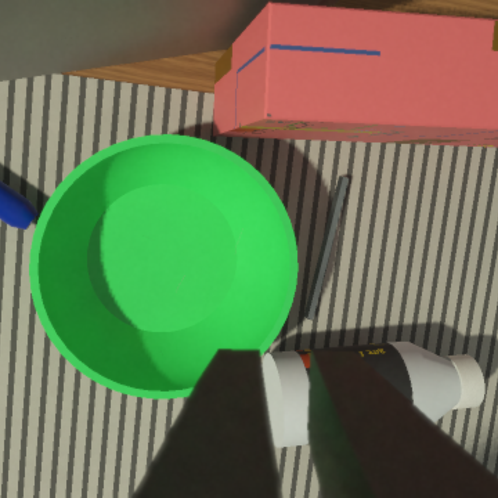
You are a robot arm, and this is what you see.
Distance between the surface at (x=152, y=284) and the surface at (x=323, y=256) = 3.9 in
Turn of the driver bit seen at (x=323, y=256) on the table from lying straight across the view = 76°
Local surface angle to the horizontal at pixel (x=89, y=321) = 51°
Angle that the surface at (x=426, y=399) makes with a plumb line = 83°
